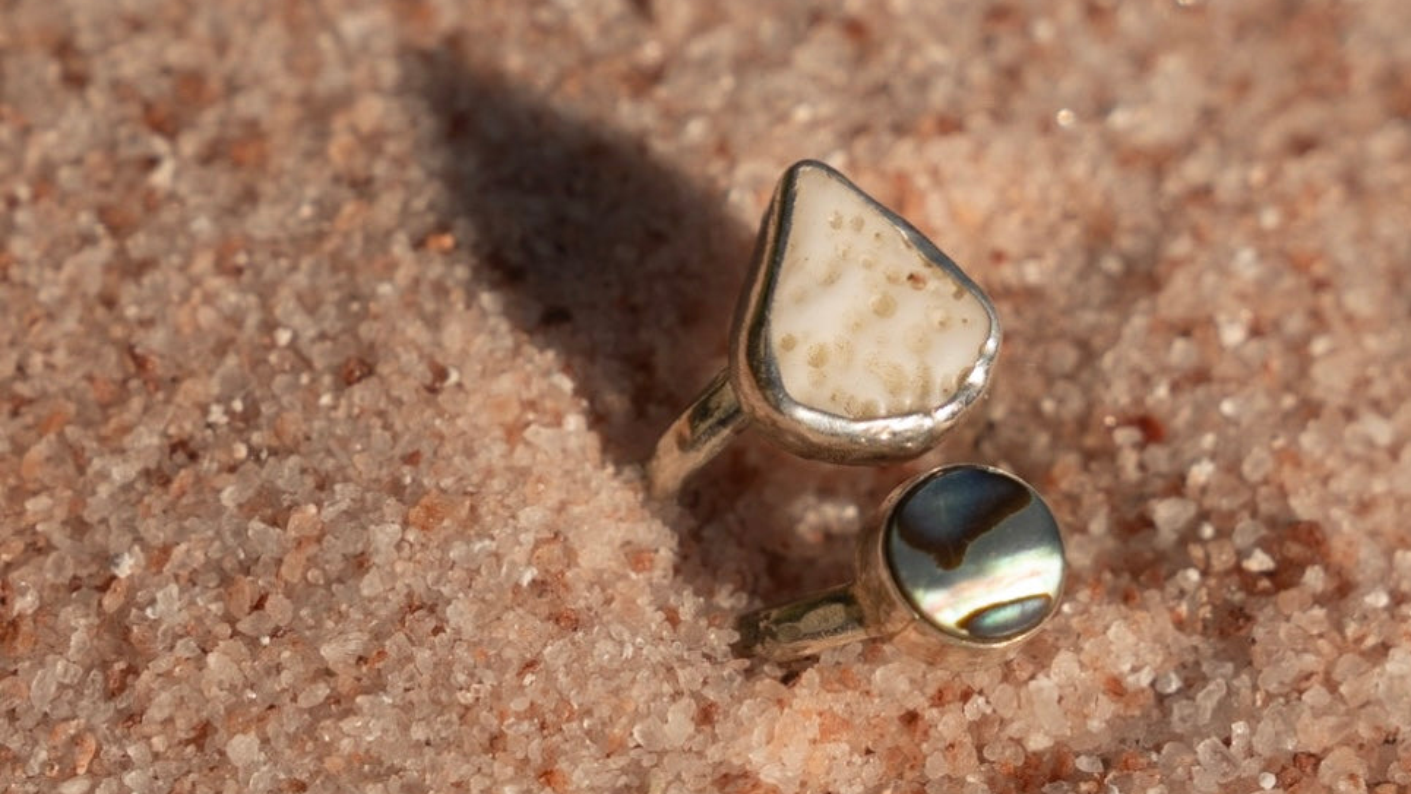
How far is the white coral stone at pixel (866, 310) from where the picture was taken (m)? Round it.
That's 0.14 m.
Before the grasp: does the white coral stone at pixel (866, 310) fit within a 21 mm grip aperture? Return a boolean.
true
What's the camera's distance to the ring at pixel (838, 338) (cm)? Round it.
Looks like 14 cm.
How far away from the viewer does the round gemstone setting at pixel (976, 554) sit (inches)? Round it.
Depth: 5 in.
